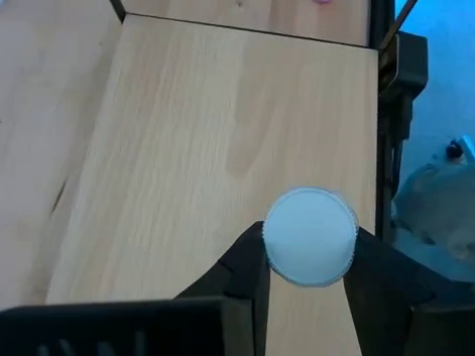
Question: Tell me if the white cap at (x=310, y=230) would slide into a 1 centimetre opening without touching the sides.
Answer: no

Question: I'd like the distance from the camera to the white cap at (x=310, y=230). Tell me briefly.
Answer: 9.2 centimetres.

